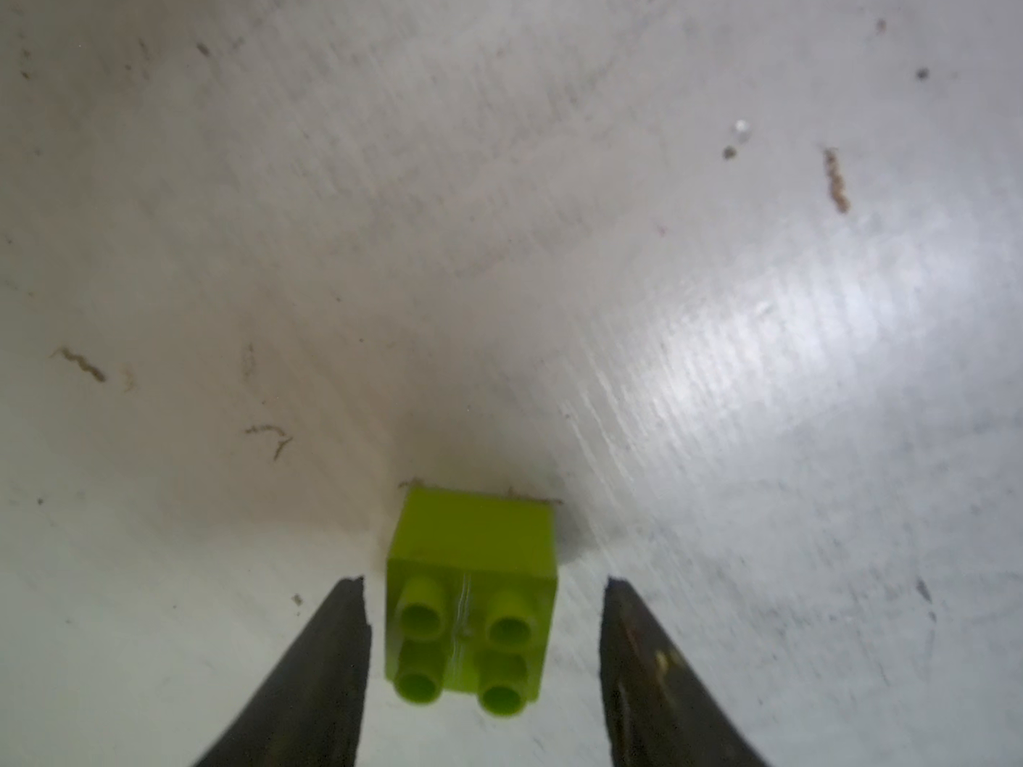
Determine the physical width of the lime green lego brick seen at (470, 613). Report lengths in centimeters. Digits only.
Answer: 3.1
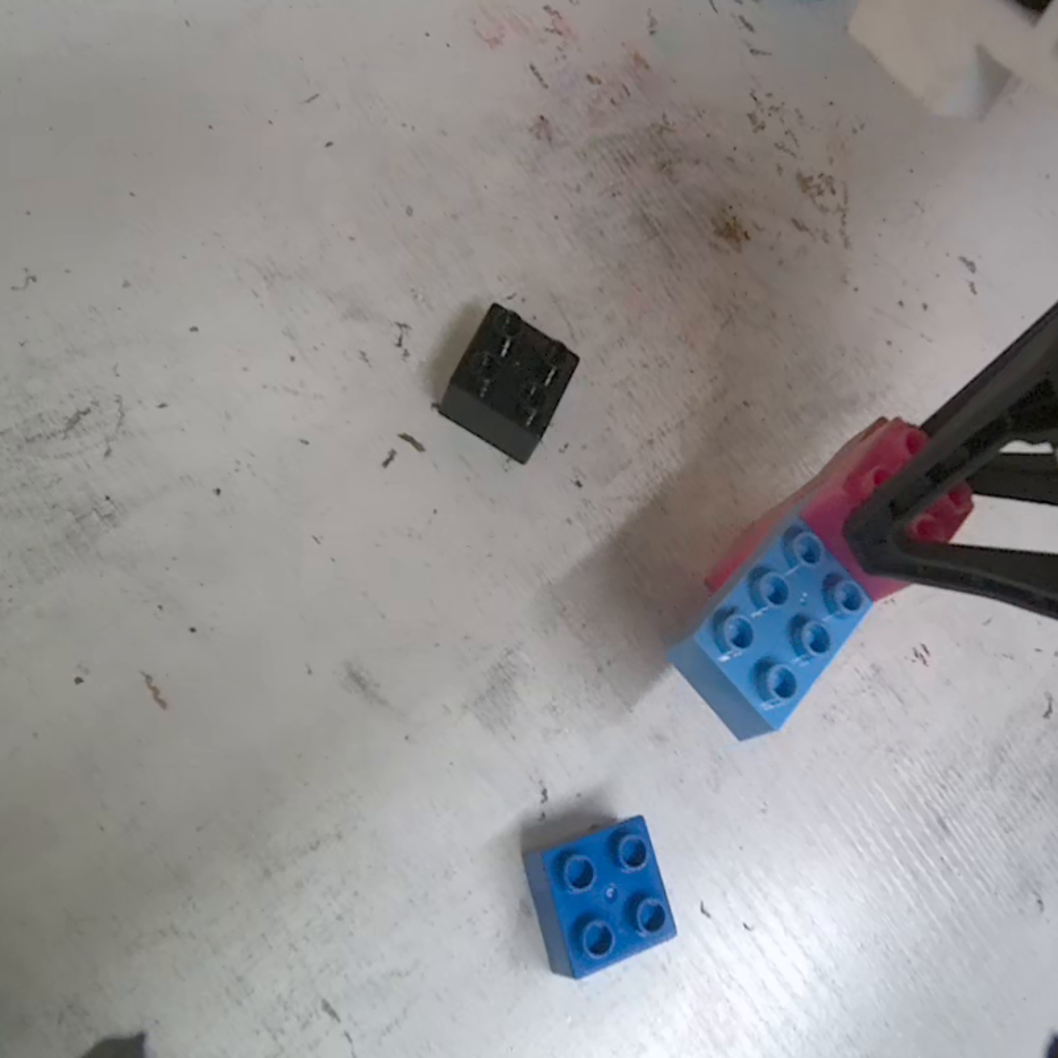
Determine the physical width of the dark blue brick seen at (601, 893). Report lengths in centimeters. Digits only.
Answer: 3.5
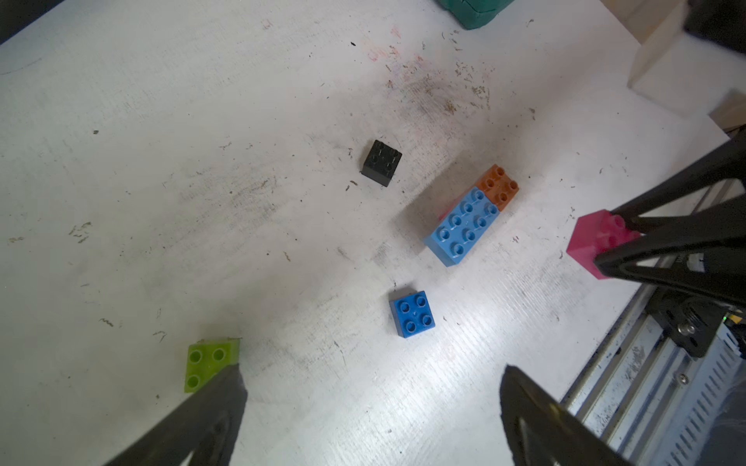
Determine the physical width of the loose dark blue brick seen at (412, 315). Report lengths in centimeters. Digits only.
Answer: 3.4
